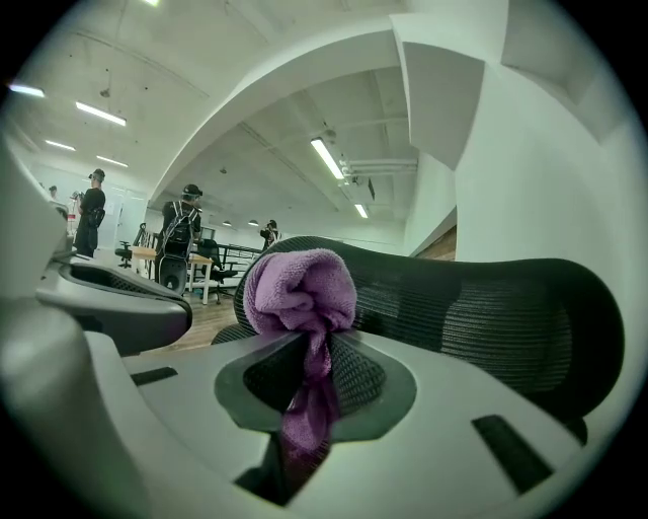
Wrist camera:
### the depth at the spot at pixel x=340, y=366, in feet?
0.3ft

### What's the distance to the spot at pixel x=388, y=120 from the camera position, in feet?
5.4ft

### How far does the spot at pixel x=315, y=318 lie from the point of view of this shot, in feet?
0.3ft

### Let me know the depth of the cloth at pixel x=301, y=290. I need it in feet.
0.3ft

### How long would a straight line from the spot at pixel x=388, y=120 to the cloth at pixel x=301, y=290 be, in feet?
8.8ft

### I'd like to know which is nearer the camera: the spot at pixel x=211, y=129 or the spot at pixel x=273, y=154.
the spot at pixel x=211, y=129

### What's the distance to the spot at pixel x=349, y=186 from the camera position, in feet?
10.6ft

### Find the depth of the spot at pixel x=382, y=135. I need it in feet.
6.6ft

